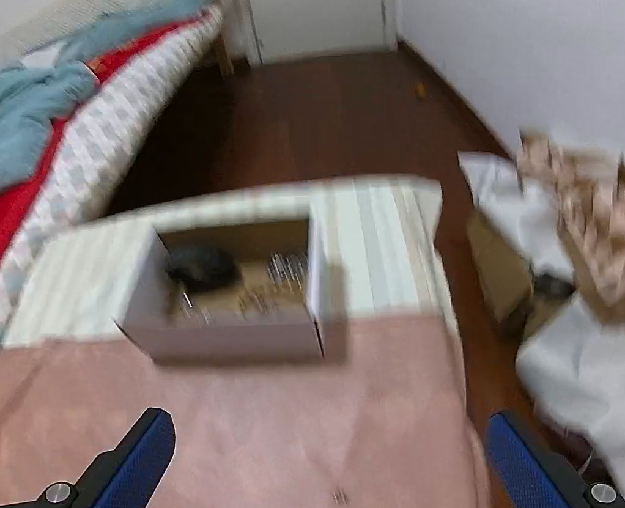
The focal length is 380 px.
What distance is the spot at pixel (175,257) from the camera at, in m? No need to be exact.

Looks like 0.37 m.

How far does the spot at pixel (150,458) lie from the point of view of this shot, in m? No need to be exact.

Roughly 0.08 m from the viewpoint.

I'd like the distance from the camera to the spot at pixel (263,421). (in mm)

The spot at pixel (263,421) sits about 302 mm away.

